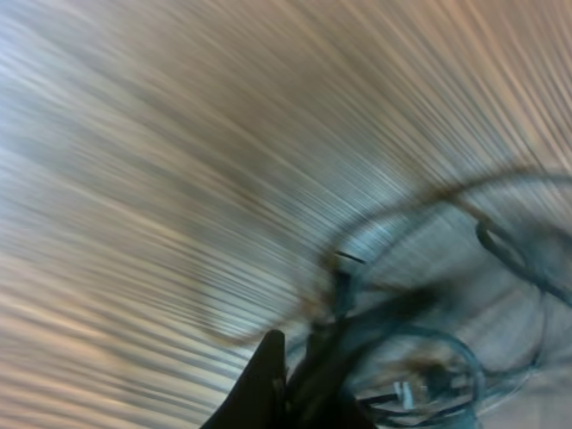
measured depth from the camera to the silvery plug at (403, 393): 7.3 in
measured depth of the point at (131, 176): 4.1 in
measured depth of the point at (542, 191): 5.9 in
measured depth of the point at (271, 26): 3.8 in
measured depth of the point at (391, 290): 6.0 in
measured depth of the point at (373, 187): 5.0 in
